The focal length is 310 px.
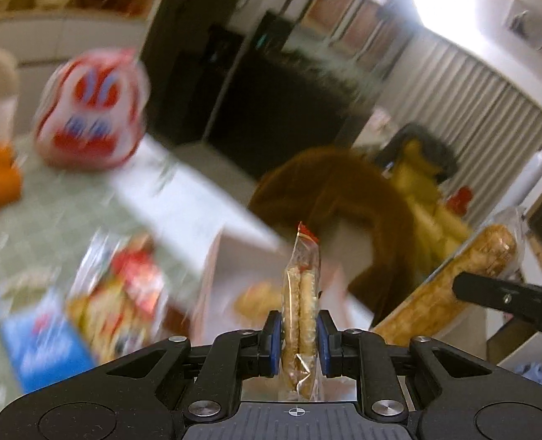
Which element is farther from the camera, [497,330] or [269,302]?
[497,330]

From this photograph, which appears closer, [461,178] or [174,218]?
[174,218]

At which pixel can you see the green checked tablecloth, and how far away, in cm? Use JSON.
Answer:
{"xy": [45, 234], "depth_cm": 36.0}

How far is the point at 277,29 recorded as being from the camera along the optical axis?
6.766 ft

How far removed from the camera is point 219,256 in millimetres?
435

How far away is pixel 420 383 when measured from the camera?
2.85 inches

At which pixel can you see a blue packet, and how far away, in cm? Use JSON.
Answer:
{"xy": [45, 347], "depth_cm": 24.1}

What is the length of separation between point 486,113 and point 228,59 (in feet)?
11.979

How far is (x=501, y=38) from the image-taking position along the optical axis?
2.807m

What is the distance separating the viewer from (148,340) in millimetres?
304

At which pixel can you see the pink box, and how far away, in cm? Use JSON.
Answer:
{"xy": [228, 284], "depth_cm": 44.4}

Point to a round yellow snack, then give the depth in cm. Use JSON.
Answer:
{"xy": [255, 301], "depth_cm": 39.7}

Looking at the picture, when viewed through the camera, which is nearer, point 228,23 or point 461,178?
point 228,23

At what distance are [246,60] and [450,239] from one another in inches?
79.55

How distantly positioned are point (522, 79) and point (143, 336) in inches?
192.42

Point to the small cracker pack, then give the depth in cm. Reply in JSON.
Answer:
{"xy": [300, 301], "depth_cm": 13.4}

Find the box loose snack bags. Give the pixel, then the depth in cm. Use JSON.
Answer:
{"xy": [120, 297], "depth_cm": 31.7}

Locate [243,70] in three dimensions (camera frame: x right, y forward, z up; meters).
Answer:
(-0.231, 2.235, 1.172)

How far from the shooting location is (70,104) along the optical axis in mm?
414

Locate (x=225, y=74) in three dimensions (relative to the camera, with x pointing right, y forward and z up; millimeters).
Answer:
(-378, 2289, 1163)

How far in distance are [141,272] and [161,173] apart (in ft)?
0.866

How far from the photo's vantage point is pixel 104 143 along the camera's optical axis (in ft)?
1.599

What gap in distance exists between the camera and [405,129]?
1.915 m
